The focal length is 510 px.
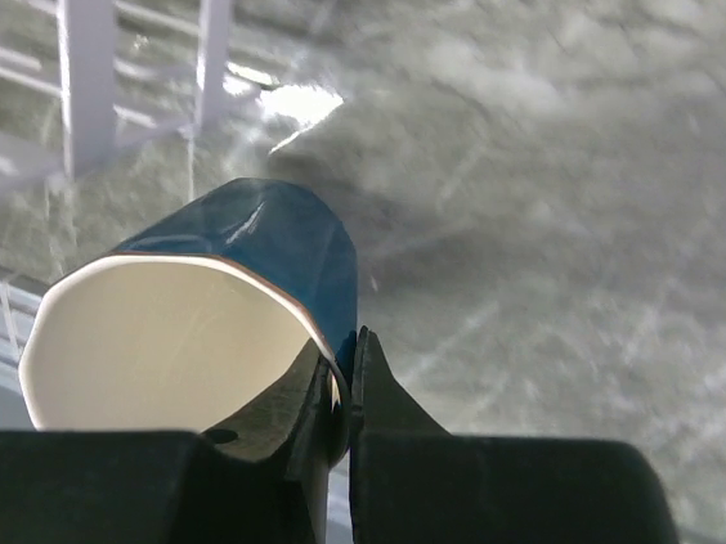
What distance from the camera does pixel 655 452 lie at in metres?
0.236

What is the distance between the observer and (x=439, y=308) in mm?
229

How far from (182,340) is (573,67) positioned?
0.159 m

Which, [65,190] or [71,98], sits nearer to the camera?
[71,98]

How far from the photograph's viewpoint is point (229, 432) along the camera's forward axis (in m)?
0.076

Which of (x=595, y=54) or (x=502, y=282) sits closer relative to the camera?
(x=595, y=54)

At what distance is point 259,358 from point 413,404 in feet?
0.310

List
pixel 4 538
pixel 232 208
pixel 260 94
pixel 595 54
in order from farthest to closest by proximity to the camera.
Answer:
1. pixel 260 94
2. pixel 595 54
3. pixel 232 208
4. pixel 4 538

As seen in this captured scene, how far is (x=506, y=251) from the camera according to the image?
20.9 cm

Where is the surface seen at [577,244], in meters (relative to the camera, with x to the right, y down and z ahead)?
(0.085, -0.011, 0.200)

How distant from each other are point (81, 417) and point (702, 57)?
0.711 ft

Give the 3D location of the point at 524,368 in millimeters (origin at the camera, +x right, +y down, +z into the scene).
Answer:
(75, 45, 233)

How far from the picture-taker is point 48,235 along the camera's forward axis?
0.880 feet

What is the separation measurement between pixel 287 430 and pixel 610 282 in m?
0.170

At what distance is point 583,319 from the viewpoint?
0.703 ft

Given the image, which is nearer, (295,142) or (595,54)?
(595,54)

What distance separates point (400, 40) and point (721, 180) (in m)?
0.124

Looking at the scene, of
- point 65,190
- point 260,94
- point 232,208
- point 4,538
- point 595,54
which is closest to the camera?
point 4,538

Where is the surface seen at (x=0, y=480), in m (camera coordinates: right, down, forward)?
(-0.023, 0.013, 0.032)

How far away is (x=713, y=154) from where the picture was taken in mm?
174

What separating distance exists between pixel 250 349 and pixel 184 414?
1.16 inches

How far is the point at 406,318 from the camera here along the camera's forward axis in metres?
0.236

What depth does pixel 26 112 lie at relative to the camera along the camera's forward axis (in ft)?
0.773
